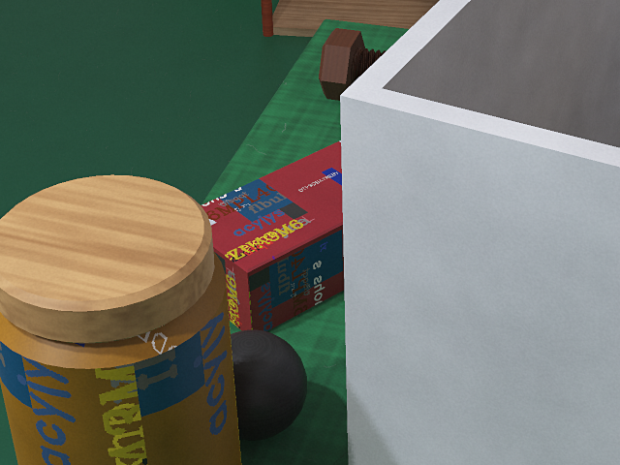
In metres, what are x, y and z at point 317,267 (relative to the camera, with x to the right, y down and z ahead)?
(0.003, 0.014, 0.557)

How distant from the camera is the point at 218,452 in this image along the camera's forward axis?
0.422 meters

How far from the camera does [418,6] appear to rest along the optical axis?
6.802 ft

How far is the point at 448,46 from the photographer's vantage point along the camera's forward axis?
407mm

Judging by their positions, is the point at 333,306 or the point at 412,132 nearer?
the point at 412,132

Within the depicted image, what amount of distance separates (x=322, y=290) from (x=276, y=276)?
0.029 meters

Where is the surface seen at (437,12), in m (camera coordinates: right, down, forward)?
(0.038, -0.065, 0.408)

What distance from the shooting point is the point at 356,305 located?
41.0 cm

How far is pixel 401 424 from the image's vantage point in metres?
0.429

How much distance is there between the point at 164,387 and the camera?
39.0cm

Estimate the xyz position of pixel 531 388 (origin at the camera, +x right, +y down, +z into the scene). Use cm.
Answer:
(6.3, 4.4, 39.3)

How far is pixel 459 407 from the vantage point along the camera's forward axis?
412mm

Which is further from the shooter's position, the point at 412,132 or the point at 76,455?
the point at 76,455

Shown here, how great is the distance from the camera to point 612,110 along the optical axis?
59.9 centimetres

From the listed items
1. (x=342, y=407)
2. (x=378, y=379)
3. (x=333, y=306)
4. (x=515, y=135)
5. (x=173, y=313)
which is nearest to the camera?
(x=515, y=135)

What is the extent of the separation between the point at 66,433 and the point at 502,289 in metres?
0.131

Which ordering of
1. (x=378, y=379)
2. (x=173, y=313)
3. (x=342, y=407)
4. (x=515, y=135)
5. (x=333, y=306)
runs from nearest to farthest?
(x=515, y=135) < (x=173, y=313) < (x=378, y=379) < (x=342, y=407) < (x=333, y=306)

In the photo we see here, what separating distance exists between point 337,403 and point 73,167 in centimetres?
129.5

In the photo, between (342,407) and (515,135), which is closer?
(515,135)

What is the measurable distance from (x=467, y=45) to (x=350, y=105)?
0.067 meters

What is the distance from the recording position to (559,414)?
0.393 m

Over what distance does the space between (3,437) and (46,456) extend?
1.002 m

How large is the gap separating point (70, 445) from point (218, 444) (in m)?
0.047
